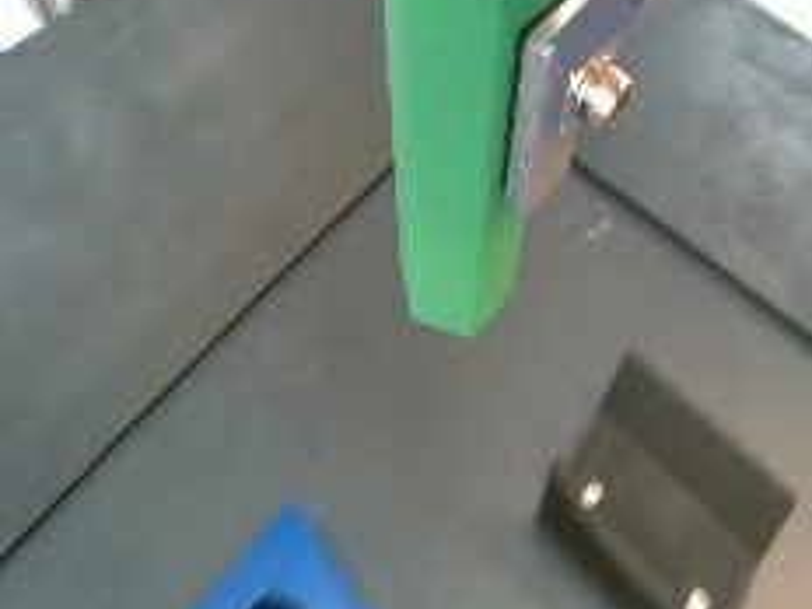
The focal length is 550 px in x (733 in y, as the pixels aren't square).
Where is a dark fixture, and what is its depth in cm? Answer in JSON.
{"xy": [666, 505], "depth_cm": 36.5}
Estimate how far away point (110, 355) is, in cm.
39.5
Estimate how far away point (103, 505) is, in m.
0.38
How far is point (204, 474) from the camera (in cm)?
39.0
